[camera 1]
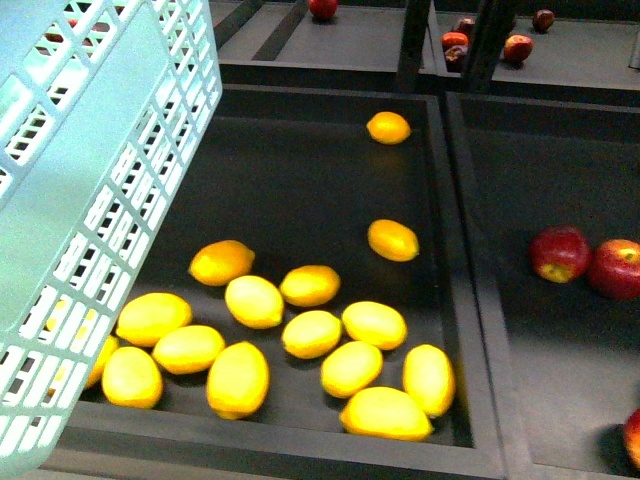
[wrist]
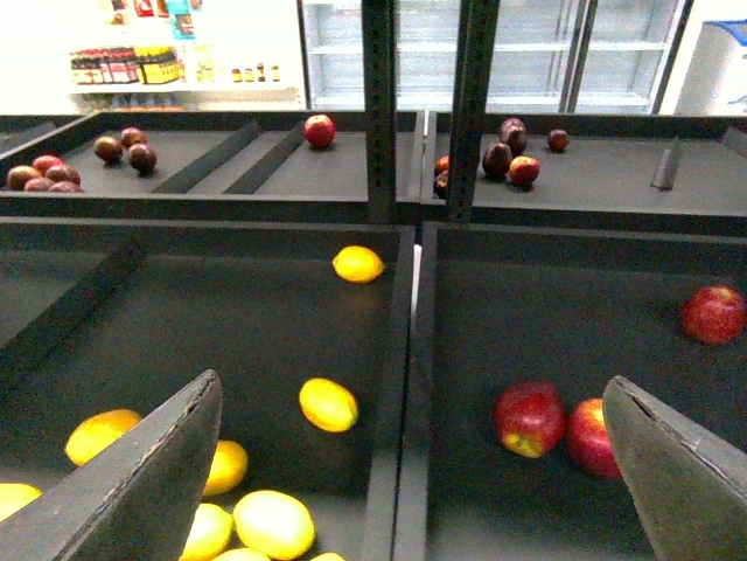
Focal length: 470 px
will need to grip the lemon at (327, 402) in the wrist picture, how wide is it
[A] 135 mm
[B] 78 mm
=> B
